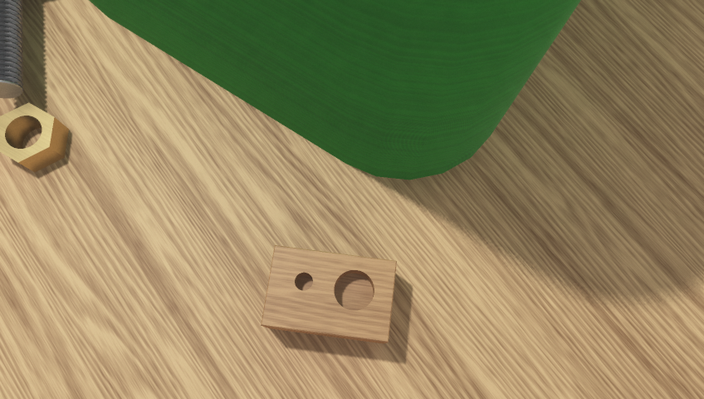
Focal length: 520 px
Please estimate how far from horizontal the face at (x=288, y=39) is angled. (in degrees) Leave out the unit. 90
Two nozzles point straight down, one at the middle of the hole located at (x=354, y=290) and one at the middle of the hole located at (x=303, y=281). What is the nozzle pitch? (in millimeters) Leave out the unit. 26
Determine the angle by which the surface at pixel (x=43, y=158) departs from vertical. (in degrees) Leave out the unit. 0
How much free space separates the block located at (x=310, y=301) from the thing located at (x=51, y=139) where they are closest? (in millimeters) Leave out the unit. 144
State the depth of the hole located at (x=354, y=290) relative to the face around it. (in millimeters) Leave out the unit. 11
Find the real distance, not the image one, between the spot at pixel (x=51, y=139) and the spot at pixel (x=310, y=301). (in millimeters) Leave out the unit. 177
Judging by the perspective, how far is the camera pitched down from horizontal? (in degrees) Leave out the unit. 73
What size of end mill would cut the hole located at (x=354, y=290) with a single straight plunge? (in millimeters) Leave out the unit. 20
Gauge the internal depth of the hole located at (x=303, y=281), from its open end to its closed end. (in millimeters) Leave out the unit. 10
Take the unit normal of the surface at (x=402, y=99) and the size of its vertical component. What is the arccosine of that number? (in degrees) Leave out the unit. 90
